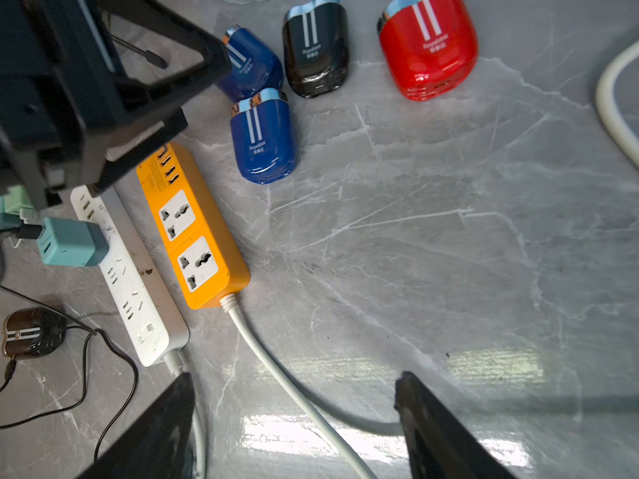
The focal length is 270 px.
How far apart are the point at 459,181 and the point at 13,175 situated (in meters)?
0.243

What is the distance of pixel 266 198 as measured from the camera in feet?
0.800

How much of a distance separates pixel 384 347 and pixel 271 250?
116 mm

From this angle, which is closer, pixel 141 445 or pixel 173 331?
pixel 141 445

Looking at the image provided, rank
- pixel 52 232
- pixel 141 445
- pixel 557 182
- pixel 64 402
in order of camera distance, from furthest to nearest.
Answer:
pixel 64 402 > pixel 52 232 > pixel 557 182 > pixel 141 445

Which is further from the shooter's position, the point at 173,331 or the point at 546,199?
the point at 173,331

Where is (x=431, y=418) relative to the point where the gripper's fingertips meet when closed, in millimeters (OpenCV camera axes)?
(38, -4, -19)

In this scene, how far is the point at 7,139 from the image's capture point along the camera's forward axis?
7.1cm

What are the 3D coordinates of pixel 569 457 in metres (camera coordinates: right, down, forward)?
(0.140, 0.115, 0.168)

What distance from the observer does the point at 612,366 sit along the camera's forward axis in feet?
0.549

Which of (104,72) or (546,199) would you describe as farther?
(546,199)

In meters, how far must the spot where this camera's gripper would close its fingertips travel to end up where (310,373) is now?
0.129

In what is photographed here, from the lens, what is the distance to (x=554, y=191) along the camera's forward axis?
18.4cm

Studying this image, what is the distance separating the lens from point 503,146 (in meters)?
0.195

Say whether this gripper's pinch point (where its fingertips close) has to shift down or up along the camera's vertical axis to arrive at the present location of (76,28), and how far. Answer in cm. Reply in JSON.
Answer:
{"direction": "up", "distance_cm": 11.1}

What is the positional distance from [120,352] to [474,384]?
1.083ft

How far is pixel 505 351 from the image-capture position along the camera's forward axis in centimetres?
18.2

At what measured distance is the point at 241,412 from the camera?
228 millimetres

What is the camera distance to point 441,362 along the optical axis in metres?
0.191

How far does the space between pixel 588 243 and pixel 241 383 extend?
262 mm

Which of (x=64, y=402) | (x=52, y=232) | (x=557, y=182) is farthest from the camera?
(x=64, y=402)

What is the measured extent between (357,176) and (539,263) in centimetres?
13.0

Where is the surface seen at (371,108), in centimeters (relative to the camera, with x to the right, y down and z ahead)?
(4.2, -10.1, 22.5)

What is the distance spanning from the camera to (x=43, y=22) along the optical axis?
2.99 inches

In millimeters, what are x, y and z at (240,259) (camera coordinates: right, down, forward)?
(-72, 16, 235)

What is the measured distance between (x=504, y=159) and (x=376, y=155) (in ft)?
0.278

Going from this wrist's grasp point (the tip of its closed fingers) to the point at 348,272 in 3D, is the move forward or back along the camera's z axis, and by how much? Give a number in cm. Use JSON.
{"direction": "forward", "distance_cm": 11.9}
